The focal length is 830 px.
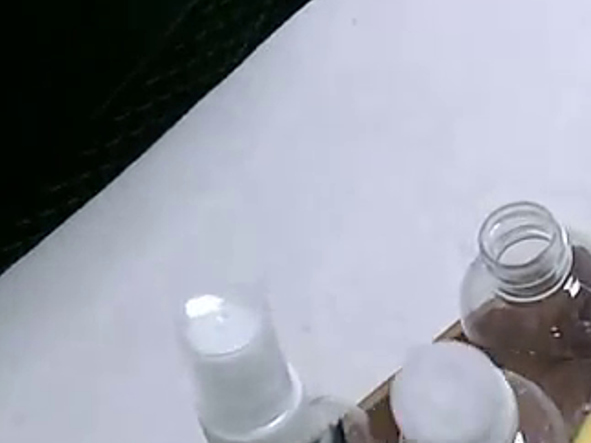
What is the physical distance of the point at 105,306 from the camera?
31.4 cm

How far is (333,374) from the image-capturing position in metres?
0.27

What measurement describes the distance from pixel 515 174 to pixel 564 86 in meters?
0.04

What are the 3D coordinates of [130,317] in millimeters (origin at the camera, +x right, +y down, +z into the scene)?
(-59, 35, 307)

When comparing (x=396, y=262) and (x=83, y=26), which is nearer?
(x=396, y=262)

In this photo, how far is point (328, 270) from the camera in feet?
0.95

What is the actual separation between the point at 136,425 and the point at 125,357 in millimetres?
26

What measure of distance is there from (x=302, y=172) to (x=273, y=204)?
0.053ft

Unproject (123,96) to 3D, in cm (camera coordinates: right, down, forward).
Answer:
(-7.7, -5.6, 39.4)

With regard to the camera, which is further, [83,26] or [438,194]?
[83,26]

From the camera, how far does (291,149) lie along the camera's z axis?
32.1 centimetres

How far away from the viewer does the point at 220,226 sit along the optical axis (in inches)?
12.36

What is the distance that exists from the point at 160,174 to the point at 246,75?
0.176ft

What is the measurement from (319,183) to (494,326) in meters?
0.13

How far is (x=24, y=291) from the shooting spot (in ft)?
1.08

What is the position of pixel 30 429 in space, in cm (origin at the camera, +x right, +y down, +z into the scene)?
(-9.2, 7.3, 29.8)

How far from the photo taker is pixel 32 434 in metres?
0.30

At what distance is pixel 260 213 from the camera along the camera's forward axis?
31.1 centimetres

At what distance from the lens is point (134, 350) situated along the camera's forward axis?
30.0 cm
